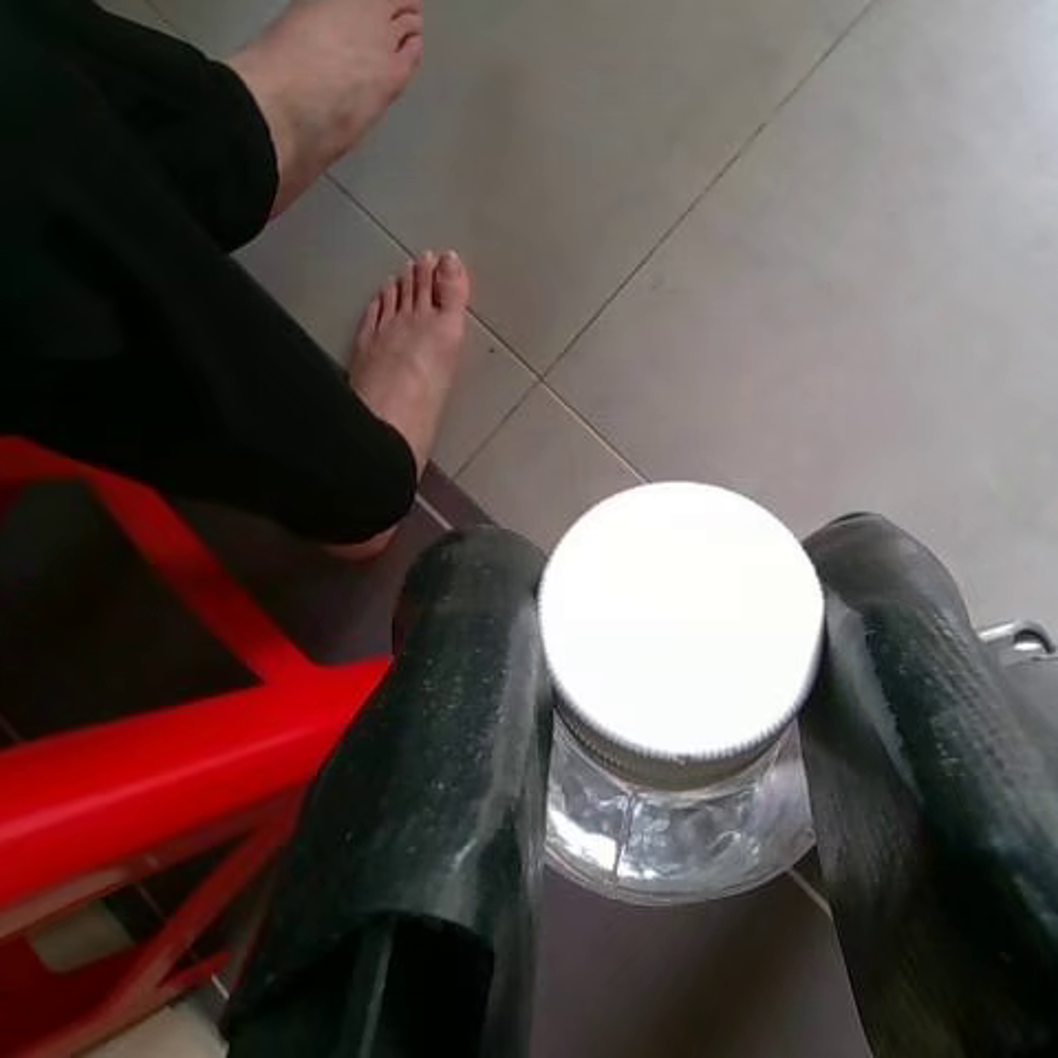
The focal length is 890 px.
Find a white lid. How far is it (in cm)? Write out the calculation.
Position in the image: (679, 596)
Edge pixels: (682, 483), (682, 761)
Size in the image = 761 - 483 = 278 px
Actual size ~ 2.7 cm
Distance = focal length * actual size / size in the image = 890 * 2.7 / 278 = 8.6 cm
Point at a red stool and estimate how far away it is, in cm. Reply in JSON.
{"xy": [14, 836], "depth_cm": 35.6}
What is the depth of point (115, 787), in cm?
39.9
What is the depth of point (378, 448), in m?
0.533
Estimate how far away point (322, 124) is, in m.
0.557
